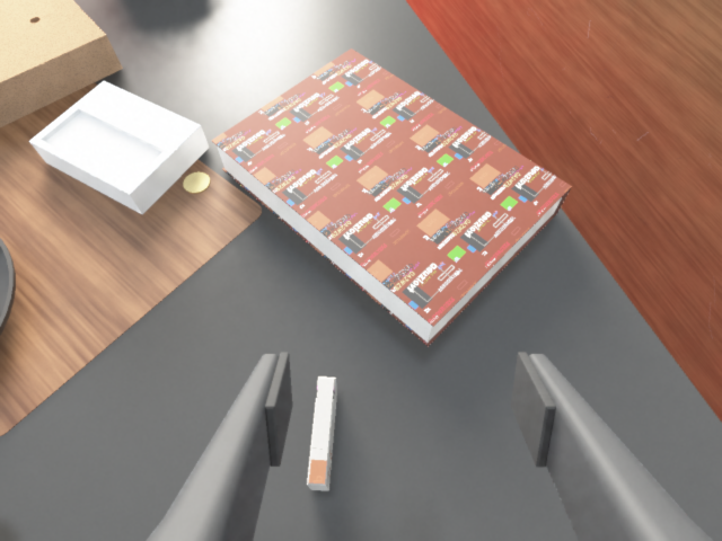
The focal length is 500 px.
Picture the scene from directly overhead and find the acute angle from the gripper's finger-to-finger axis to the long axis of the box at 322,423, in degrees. Roughly 87°.
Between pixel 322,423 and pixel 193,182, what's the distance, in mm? Roughly 224 millimeters.
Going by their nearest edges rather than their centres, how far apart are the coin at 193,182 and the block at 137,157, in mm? Roughly 6 millimeters.
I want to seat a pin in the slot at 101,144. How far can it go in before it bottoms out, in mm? Roughly 4 millimeters.
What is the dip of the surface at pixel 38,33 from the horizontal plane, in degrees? Roughly 0°.
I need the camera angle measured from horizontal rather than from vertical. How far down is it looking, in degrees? Roughly 60°.
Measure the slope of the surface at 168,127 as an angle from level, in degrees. Roughly 0°.
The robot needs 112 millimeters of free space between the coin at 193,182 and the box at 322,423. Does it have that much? Yes.
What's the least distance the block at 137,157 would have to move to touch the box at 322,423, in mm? Roughly 197 millimeters.
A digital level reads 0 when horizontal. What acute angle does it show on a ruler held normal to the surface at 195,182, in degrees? Roughly 90°.
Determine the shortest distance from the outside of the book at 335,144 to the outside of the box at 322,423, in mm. Roughly 61 millimeters.
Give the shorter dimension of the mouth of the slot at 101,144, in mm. Roughly 40 millimeters.
